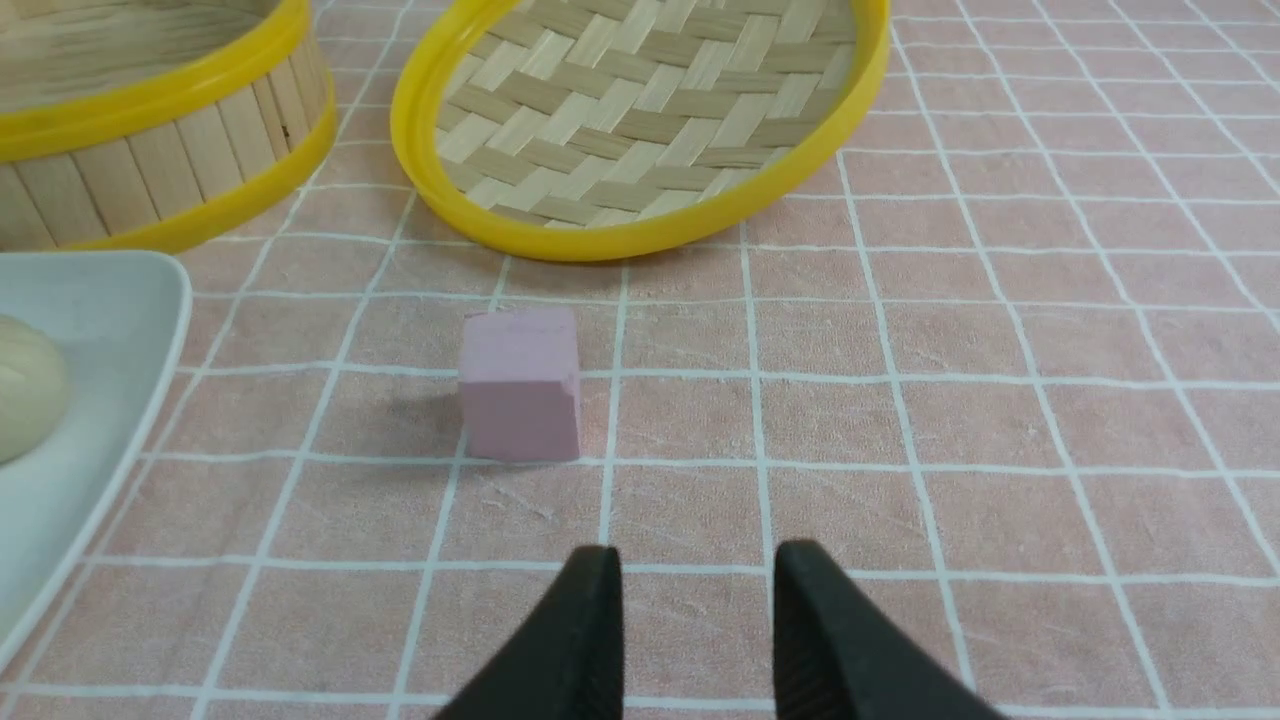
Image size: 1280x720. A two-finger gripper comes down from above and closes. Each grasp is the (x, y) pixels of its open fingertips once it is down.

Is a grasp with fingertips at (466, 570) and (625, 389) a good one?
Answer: No

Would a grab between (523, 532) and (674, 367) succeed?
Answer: No

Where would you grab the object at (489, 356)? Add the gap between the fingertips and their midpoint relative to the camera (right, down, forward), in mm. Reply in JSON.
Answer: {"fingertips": [[438, 409], [612, 399]], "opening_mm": 56, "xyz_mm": [-43, 9, 294]}

